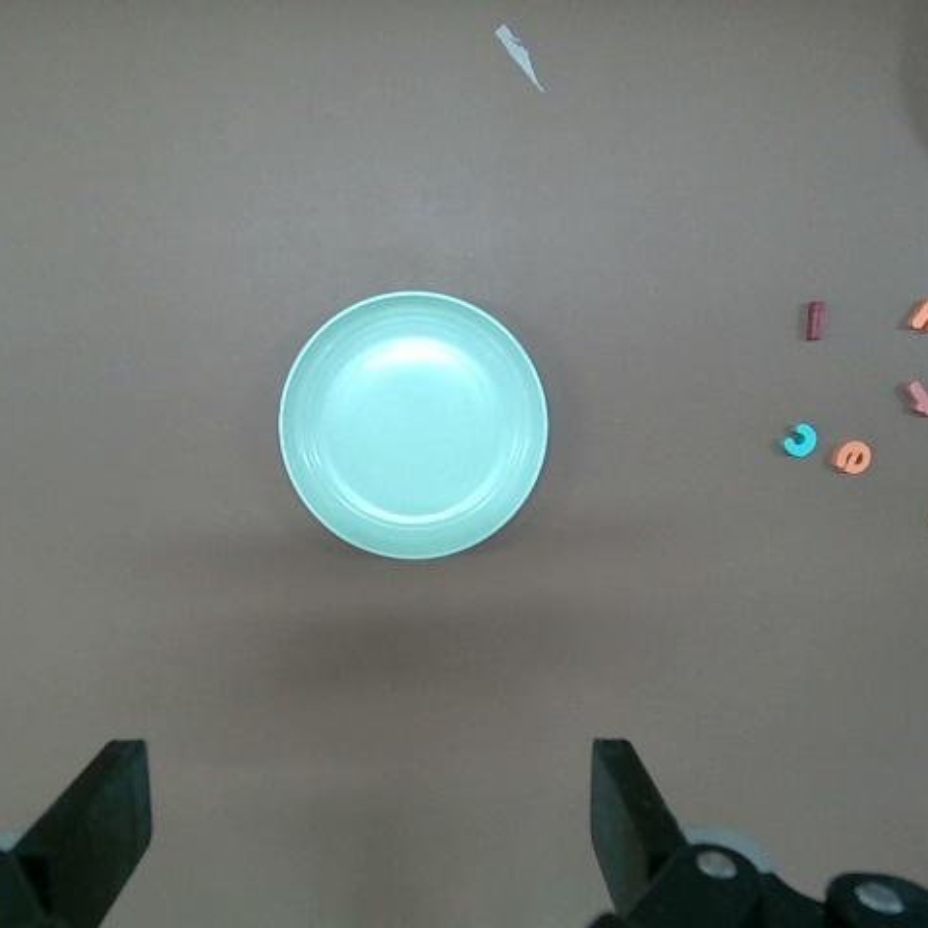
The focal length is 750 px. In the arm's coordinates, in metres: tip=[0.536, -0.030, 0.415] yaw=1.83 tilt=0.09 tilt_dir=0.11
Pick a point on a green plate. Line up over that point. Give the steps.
Green plate: pixel (410, 405)
Spot straight below the gripper: (413, 459)
Gap right in the picture ≈ 0.000 m
Gap up in the picture ≈ 0.041 m
Picture right, in the arm's axes = (cos(yaw), sin(yaw)) = (cos(1.83), sin(1.83)) = (-0.256, 0.967)
Picture up, in the arm's axes = (-sin(yaw), cos(yaw)) = (-0.967, -0.256)
Move = gap right × picture right + gap up × picture up = 0.000 × (-0.256, 0.967) + 0.041 × (-0.967, -0.256) = (-0.040, -0.010) m
Goal = tip + move = (0.536, -0.030) + (-0.040, -0.010) = (0.496, -0.040) m
Length of the move = √((-0.040)² + (-0.010)²) = 0.041 m
Lined up to begin with (within 0.02 m)? 0.041 ≥ 0.02, so no
